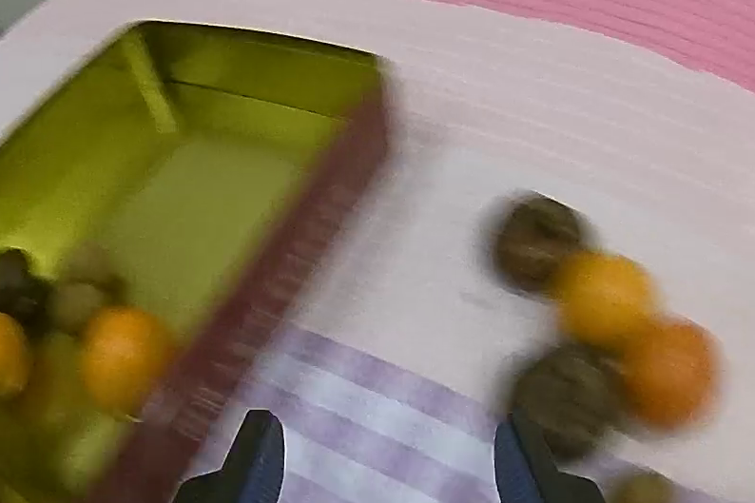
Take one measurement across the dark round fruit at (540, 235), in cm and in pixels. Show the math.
Real size: about 3.7 cm
Edge pixels: (502, 276), (568, 207)
Size in pixels = sqrt((568 - 502)^2 + (276 - 207)^2) = 95 px
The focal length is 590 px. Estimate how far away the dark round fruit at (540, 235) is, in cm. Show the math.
Distance from the camera = focal length * real size / size in pixels = 590 * 3.7 / 95 = 23.0 cm
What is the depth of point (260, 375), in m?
0.22
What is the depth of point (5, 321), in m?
0.21
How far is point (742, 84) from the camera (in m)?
0.29
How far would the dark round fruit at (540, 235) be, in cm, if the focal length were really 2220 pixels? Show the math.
Distance from the camera = focal length * real size / size in pixels = 2220 * 3.7 / 95 = 86.5 cm
